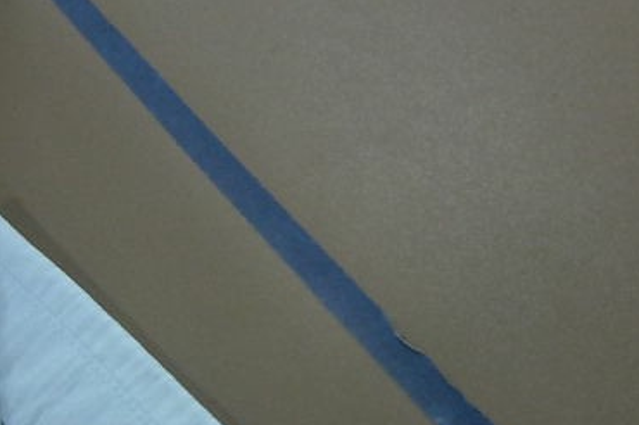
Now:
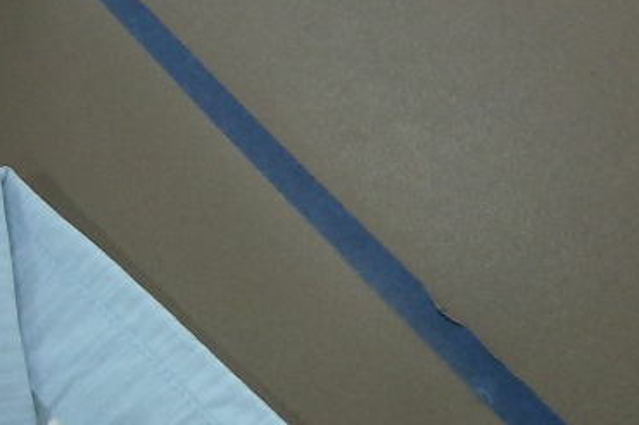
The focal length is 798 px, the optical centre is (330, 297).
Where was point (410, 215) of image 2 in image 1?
[372, 241]
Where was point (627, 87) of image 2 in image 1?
[589, 109]
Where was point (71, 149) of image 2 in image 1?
[41, 173]
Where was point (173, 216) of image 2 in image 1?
[140, 242]
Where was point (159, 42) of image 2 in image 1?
[127, 63]
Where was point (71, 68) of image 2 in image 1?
[41, 90]
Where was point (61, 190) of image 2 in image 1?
[30, 216]
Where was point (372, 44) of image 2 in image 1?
[336, 65]
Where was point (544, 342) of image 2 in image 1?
[502, 372]
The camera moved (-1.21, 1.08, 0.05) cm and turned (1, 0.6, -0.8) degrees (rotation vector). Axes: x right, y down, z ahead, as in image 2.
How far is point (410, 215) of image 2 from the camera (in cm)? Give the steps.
In image 1: (372, 241)
Lens distortion: small
With the camera's turn undone = (372, 241) rotated by (-1, -0.6, 0.8) degrees = (364, 256)
Shift in x = 364 − 410 = -46 px
Pixels from centre = 364 − 330 = 34 px
Depth = (focal length × move right − pixels from centre × move ahead) / shift = (798 × (-1.21) − 34 × 0.05) / (-46) = (-965.58 − 1.7) / (-46) = -967.28 / (-46) = 21.0 cm
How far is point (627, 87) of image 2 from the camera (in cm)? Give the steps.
In image 1: (589, 109)
Lens distortion: small
With the camera's turn undone = (589, 109) rotated by (-1, -0.6, 0.8) degrees = (581, 128)
Shift in x = 581 − 627 = -46 px
Pixels from centre = 581 − 330 = 251 px
Depth = (focal length × move right − pixels from centre × move ahead) / shift = (798 × (-1.21) − 251 × 0.05) / (-46) = (-965.58 − 12.55) / (-46) = -978.13 / (-46) = 21.3 cm
